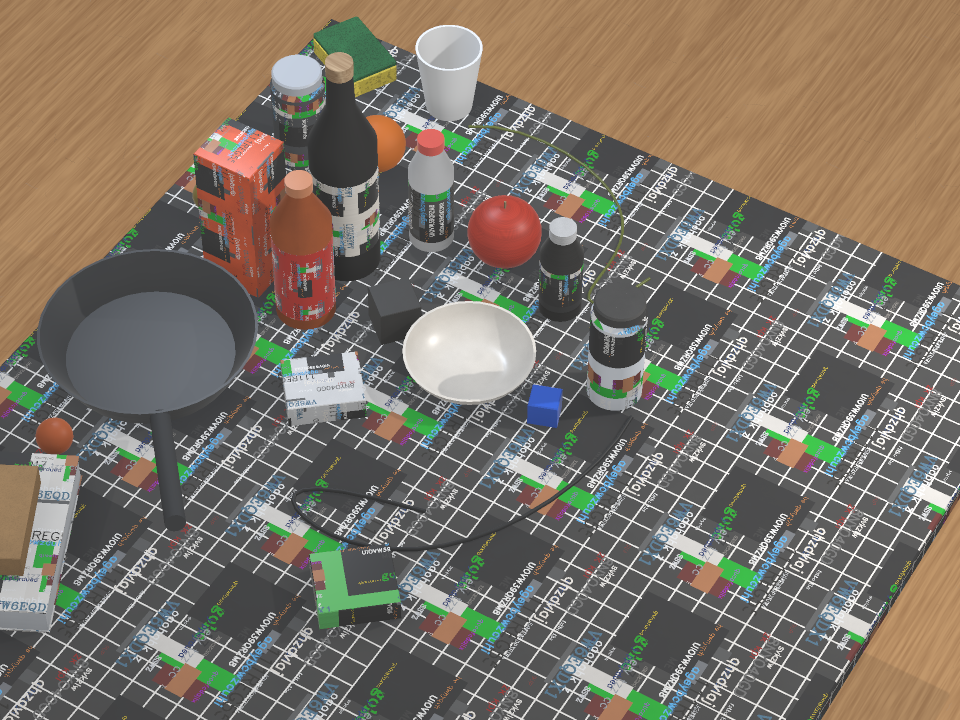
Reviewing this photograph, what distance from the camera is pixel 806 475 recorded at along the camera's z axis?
2.956m

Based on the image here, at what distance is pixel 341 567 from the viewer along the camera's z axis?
2837 millimetres

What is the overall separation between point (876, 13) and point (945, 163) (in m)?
0.363

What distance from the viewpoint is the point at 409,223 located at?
3.157 m

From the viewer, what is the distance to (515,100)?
10.919 feet

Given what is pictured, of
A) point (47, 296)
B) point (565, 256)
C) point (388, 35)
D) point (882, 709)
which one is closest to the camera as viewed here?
point (565, 256)

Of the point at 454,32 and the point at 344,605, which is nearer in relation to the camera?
the point at 344,605

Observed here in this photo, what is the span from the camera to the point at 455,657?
9.185ft

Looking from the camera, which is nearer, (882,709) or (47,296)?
(882,709)

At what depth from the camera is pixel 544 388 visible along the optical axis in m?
2.991

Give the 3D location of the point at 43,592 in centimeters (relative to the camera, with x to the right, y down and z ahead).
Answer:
(-44.1, 23.5, 280.7)

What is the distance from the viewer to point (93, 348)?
3060 millimetres

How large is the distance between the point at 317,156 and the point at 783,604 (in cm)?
69.3

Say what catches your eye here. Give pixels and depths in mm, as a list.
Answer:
- bottle (431, 194): 3094 mm

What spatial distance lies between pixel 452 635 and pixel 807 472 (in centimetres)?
43.3

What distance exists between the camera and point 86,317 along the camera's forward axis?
3.090 m

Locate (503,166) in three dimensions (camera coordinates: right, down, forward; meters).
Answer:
(0.028, -0.227, 3.255)

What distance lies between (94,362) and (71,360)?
0.084ft
